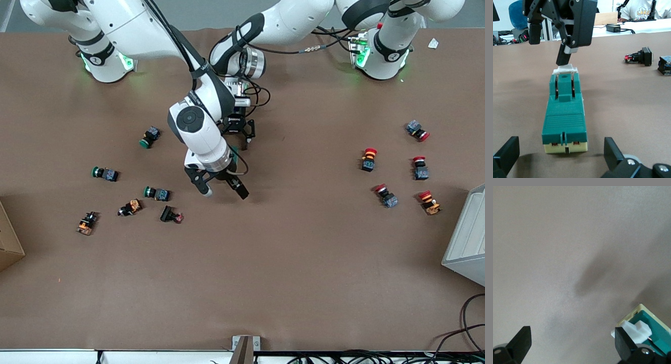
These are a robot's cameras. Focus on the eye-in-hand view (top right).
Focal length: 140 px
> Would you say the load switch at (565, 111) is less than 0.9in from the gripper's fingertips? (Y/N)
N
